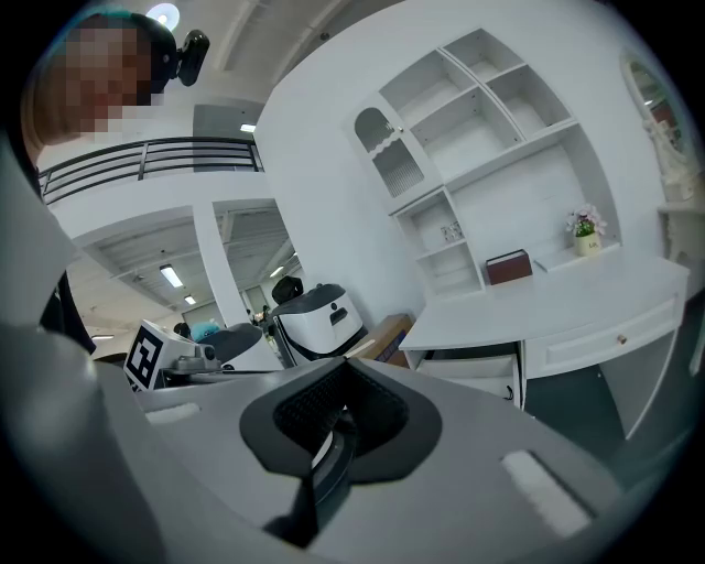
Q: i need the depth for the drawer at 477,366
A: 0.443 metres
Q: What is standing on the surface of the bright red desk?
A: The desk is white, not red; a potted flower and a brown object are on it.
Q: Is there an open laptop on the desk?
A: No, there is no laptop on the desk.
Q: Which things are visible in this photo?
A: The view includes a desk with shelves and drawers, flowers in a pot, a mirror, a cardboard box, a railing, ceiling lights, a square marker, part of a person and the gripper.
